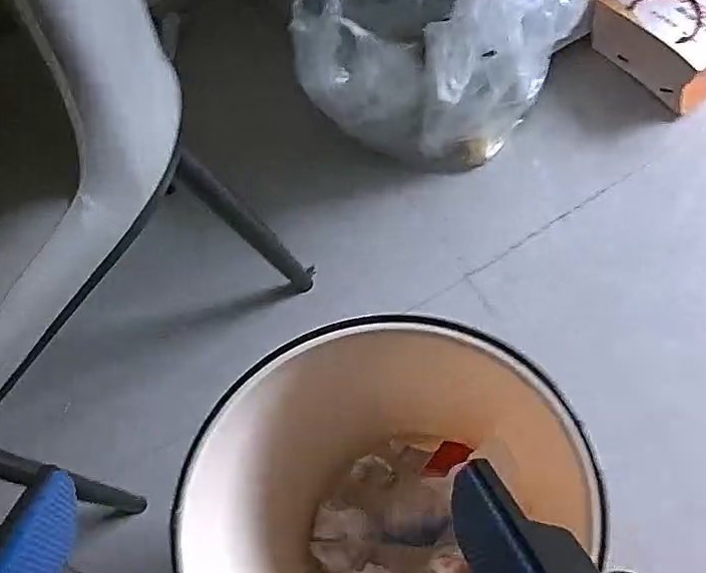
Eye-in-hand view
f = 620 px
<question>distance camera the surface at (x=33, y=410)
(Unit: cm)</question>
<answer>84.0 centimeters</answer>
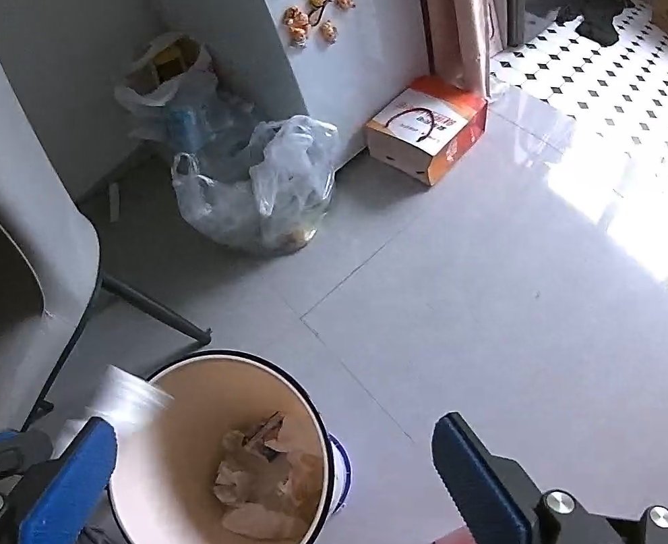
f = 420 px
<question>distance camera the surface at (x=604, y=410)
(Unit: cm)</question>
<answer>63.9 centimeters</answer>
